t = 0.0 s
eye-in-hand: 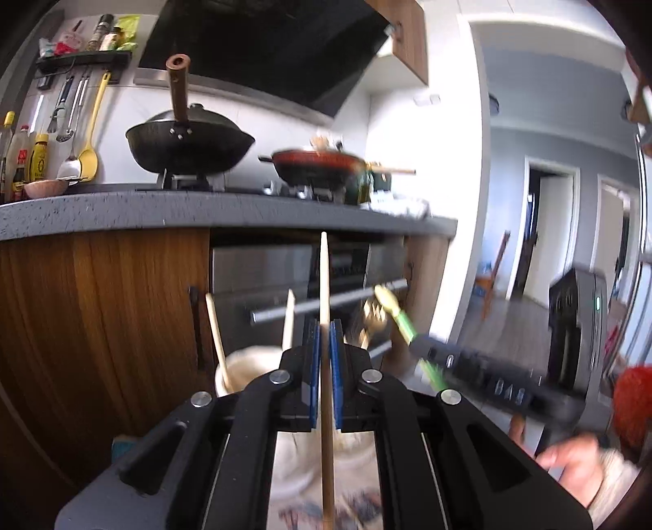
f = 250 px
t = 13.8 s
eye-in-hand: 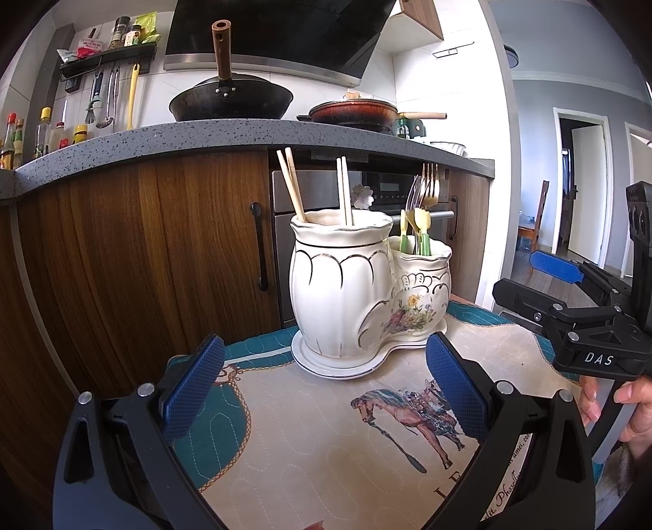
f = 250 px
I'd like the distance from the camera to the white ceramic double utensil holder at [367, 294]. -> The depth is 18.6 cm.
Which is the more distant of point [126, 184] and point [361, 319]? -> Point [126, 184] is further.
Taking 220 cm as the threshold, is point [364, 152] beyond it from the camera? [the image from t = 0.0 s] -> nope
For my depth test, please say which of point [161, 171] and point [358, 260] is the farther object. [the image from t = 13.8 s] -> Point [161, 171] is further.
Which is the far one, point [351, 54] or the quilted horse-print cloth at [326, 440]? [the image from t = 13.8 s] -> Point [351, 54], I'd say.
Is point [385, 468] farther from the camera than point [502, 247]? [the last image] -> nope
